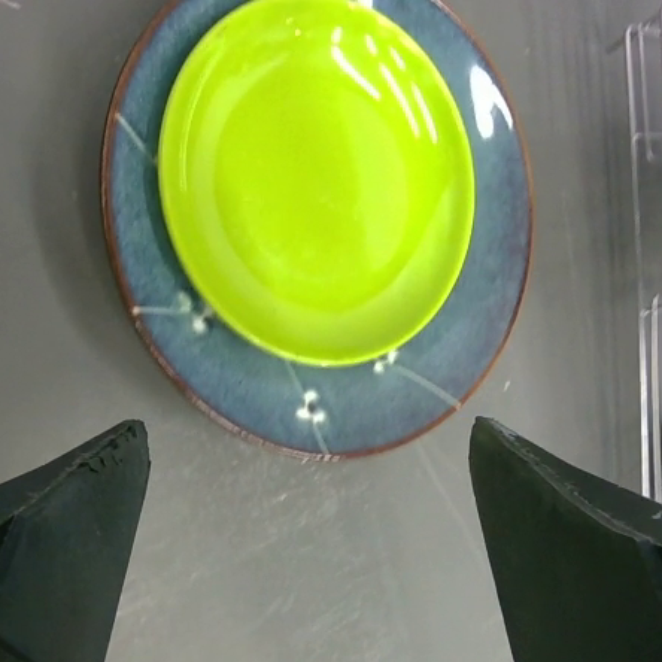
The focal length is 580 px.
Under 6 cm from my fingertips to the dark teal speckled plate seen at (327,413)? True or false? False.
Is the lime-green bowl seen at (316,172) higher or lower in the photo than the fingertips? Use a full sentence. In the photo, the lime-green bowl seen at (316,172) appears higher than the fingertips.
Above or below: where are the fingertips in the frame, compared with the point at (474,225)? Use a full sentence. In the frame, the fingertips are below the point at (474,225).
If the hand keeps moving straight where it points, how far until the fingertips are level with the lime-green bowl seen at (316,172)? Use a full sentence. Along where the gripper points, the separation between its tips and the lime-green bowl seen at (316,172) is 144 mm.
